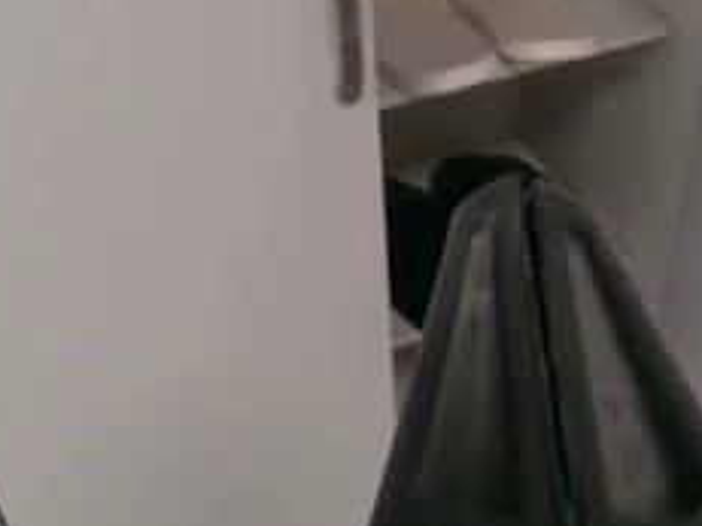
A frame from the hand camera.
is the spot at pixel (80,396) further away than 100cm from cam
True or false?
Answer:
False
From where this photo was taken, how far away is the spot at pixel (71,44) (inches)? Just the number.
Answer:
17.9
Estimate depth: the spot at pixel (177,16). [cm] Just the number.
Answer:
46.3
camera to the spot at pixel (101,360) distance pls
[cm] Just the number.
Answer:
56.8
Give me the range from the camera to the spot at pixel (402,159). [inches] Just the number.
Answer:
35.2
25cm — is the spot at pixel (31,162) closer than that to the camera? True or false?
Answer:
False
